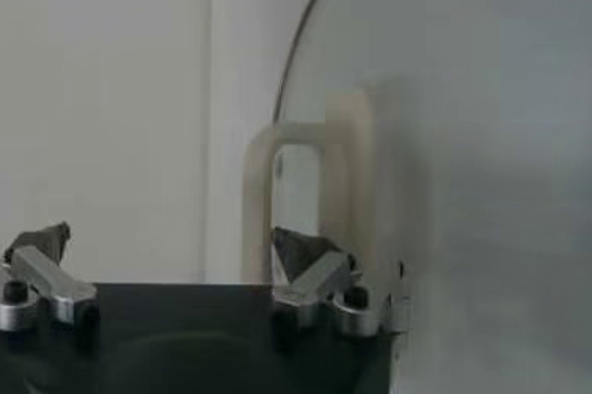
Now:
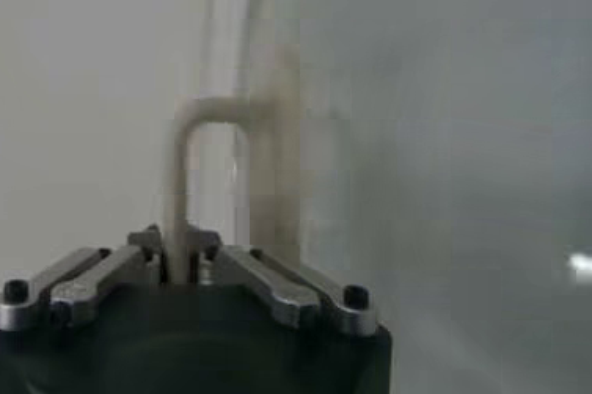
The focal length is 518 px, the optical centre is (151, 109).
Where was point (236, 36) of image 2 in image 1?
[233, 68]
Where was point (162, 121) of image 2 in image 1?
[162, 152]
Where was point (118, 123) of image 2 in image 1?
[119, 155]
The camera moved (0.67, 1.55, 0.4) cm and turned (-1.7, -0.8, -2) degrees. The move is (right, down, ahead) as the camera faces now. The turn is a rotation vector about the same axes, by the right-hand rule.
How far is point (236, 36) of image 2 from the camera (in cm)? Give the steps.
Match in image 1: (233, 68)
Lens distortion: small
Without the rotation = (233, 68) rotated by (1.7, 0.8, 2) degrees = (242, 55)
Shift in y = 55 - 36 = 19 px
Pixels from centre = 55 - 109 = -54 px
Depth = (focal length * move down - pixels from centre * move ahead) / shift = (518 * 1.55 - (-54) * 0.4) / 19 = (802.9 - (-21.6)) / 19 = 824.5 / 19 = 43.4 cm
